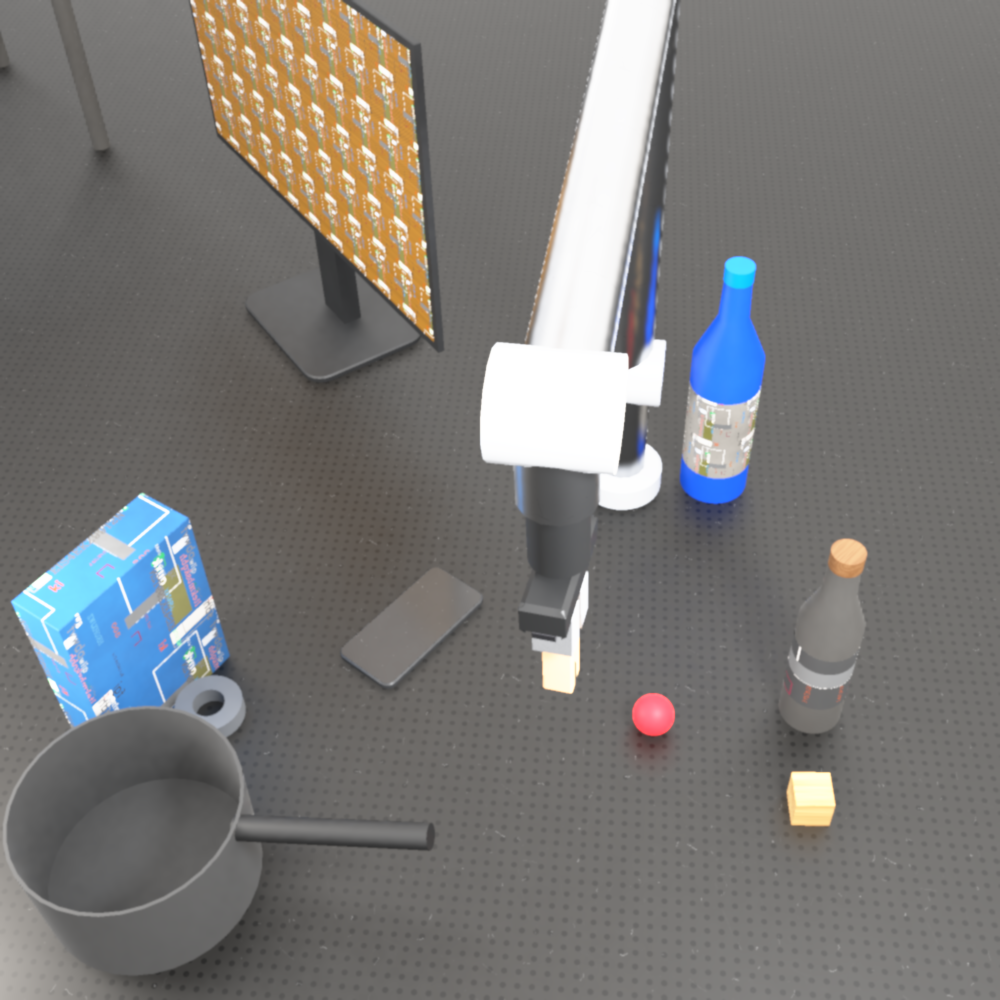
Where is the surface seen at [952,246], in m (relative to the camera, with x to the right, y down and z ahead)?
(0.639, -0.358, 1.786)

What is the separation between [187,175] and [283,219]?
210mm

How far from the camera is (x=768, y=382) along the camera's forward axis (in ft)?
5.23

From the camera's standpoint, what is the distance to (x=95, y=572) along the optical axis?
1.12 metres

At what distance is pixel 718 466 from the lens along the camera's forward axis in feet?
4.62

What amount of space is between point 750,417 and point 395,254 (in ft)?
1.42

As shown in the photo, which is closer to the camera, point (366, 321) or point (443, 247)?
point (366, 321)

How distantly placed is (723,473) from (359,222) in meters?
0.51

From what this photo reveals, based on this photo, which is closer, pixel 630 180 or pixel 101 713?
pixel 630 180

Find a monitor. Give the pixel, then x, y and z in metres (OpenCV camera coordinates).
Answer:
(335, 166), at (-0.189, -0.383, 1.452)

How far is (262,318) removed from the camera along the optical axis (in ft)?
5.57

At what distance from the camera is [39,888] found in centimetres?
110.7

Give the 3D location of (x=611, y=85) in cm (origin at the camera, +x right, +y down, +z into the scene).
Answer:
(7.8, -29.0, 88.5)

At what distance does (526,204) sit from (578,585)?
118.1cm

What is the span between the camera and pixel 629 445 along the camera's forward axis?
1.40m

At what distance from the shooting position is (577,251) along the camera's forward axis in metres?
0.78

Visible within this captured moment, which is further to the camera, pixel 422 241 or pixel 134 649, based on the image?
pixel 422 241

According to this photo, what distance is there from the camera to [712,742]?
1.23 meters
